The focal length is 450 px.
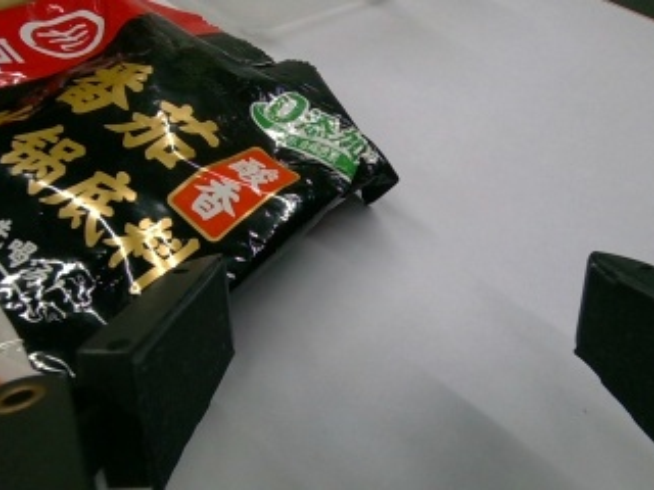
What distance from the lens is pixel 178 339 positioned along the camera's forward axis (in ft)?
0.225

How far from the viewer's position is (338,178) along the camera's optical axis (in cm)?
12.5

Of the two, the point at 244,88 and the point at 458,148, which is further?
the point at 458,148

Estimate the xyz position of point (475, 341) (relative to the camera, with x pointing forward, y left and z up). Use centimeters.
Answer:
(13.0, -4.4, -2.9)

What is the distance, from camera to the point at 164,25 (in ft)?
0.499

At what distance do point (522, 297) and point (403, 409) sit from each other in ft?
0.189

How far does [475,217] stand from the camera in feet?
0.533

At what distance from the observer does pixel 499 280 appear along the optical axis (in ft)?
0.475

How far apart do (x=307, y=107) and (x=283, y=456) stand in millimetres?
98

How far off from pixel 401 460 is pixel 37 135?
0.121 meters

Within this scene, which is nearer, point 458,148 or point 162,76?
point 162,76

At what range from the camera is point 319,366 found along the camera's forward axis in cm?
12.1

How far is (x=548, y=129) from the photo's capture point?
0.204m

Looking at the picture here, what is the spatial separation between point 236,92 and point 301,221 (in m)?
0.047

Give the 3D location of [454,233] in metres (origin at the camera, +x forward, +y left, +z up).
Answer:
(0.157, -0.046, 0.004)

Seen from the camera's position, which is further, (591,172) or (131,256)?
(591,172)

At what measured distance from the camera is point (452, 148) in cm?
18.8
